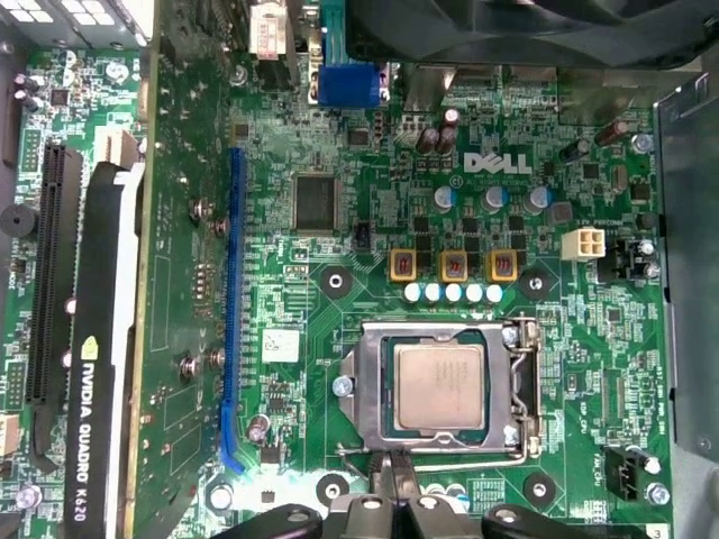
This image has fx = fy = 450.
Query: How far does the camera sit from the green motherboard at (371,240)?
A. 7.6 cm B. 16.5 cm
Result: B
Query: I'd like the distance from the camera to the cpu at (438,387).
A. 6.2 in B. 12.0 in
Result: A
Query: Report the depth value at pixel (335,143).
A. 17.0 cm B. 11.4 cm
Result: A
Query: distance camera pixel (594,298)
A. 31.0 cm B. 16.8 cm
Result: B
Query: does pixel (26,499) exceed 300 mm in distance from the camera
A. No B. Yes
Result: A
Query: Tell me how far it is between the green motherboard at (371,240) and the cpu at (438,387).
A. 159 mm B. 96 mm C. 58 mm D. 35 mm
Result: C
